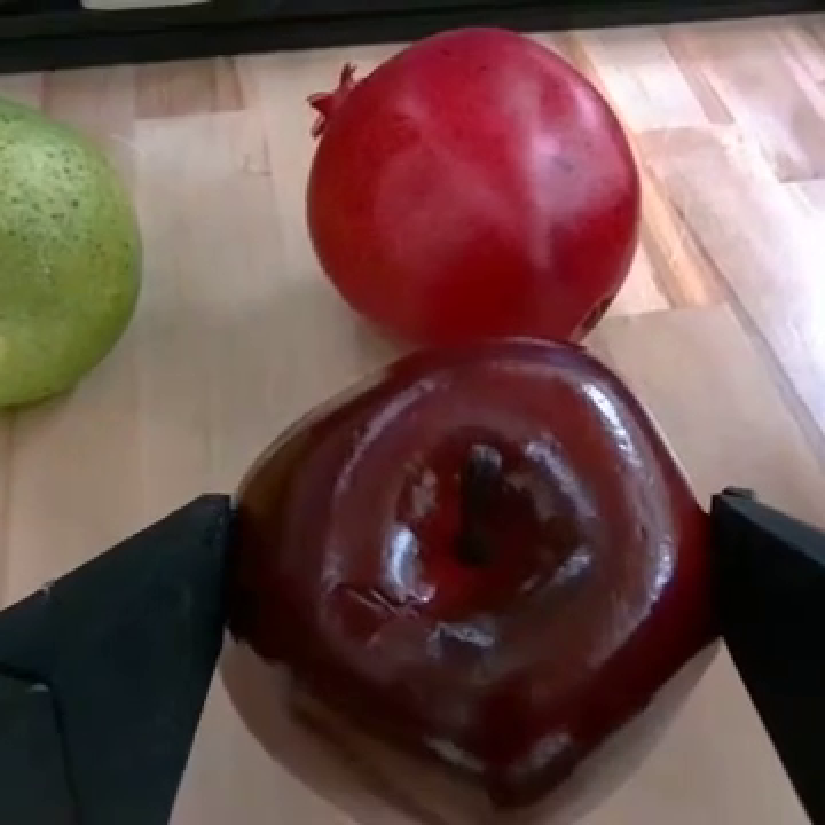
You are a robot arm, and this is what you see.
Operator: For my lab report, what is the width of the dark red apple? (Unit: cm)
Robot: around 5.5cm
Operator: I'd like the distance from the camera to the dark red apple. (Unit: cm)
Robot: around 9.5cm
